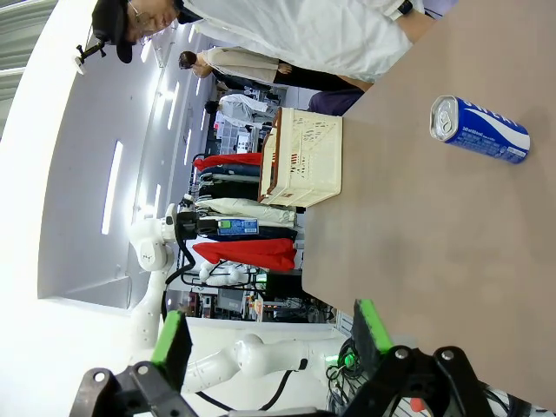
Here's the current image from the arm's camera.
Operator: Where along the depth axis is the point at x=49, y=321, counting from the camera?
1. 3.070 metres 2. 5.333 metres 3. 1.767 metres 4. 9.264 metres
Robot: 3. 1.767 metres
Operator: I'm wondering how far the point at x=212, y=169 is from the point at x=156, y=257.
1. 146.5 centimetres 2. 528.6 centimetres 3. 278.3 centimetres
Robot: 1. 146.5 centimetres
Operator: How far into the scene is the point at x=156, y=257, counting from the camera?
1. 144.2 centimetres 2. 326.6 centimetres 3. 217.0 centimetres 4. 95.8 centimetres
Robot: 4. 95.8 centimetres
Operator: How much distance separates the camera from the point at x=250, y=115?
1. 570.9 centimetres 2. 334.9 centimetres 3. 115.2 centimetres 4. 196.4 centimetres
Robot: 1. 570.9 centimetres
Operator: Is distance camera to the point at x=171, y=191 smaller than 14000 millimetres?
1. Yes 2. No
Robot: 1. Yes
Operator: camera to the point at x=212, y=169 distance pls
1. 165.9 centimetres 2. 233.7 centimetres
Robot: 2. 233.7 centimetres
